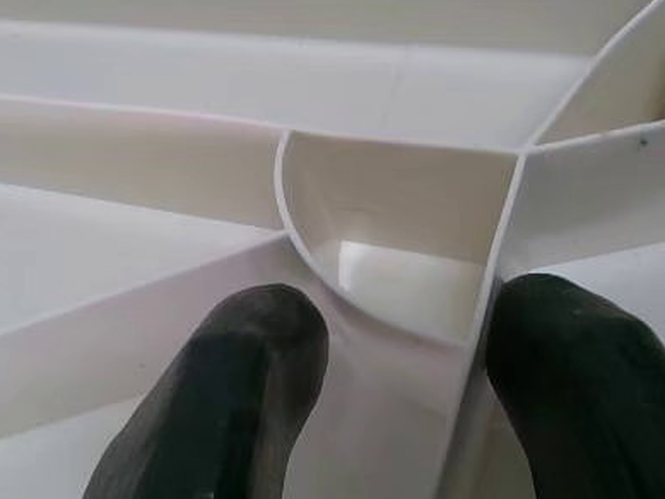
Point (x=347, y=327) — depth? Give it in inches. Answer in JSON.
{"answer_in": 4.4}
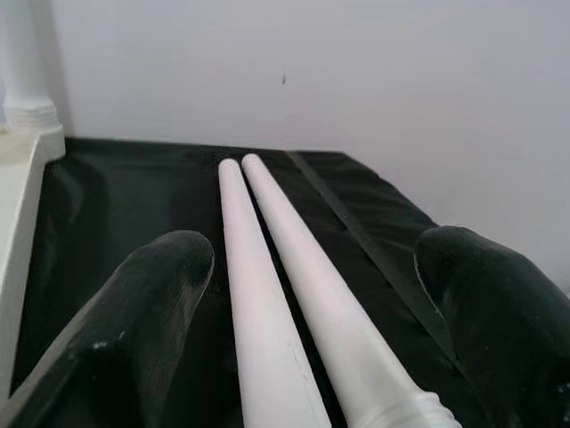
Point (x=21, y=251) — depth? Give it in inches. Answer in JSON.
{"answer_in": 9.5}
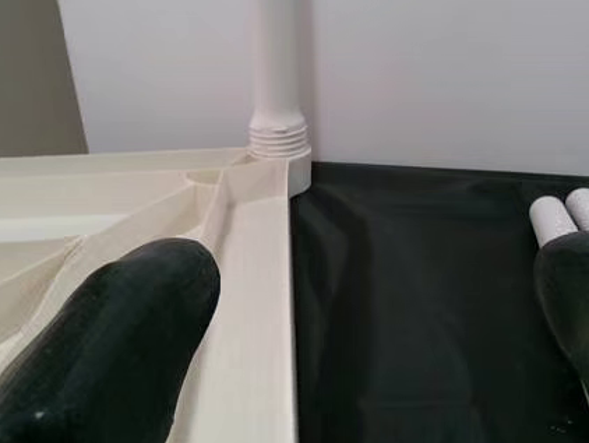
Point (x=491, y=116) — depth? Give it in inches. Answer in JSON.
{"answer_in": 19.0}
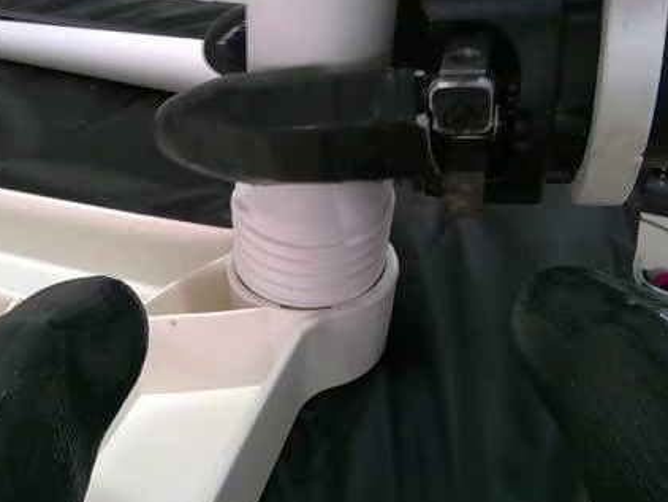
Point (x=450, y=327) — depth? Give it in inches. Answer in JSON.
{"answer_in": 9.1}
